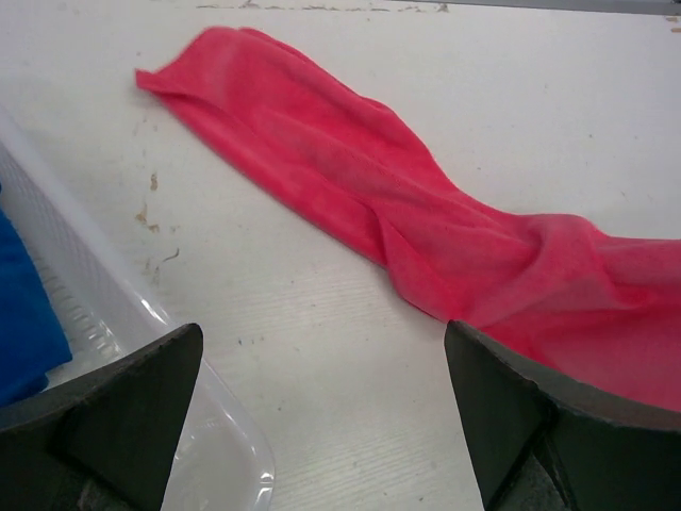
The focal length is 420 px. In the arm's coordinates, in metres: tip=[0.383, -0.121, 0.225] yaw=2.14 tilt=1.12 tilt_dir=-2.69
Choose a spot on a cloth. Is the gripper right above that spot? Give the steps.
Cloth: pixel (34, 345)
Where the gripper would land: (271, 352)
Error right in the picture ≈ -0.150 m
Error up in the picture ≈ -0.001 m
Picture right, in the arm's axes = (cos(yaw), sin(yaw)) = (cos(2.14), sin(2.14)) = (-0.539, 0.842)
Picture up, in the arm's axes = (-sin(yaw), cos(yaw)) = (-0.842, -0.539)
Move = error right · picture right + error up · picture up = -0.150 · (-0.539, 0.842) + (-0.001) · (-0.842, -0.539) = (0.082, -0.126) m
New position = tip + move = (0.383, -0.121) + (0.082, -0.126) = (0.465, -0.247) m
Distance to move = √(0.082² + (-0.126)²) = 0.150 m
Lined up (within 0.02 m)? 0.150 ≥ 0.02, so no
